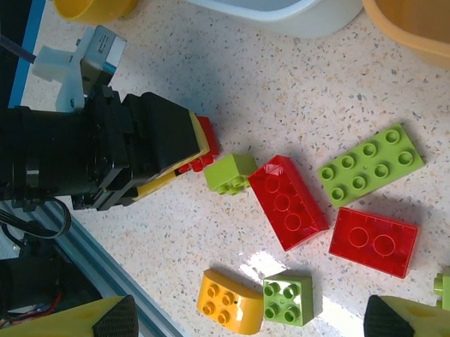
If objects in the photo were listed from top to bottom, which of the yellow-orange lego located at (230, 304) or the light green brick located at (225, 175) would come earlier?
Answer: The light green brick
If the small yellow bowl located at (111, 0) were dragged vertically to the bottom of the photo, would the bottom-right quarter contain it?
Answer: No
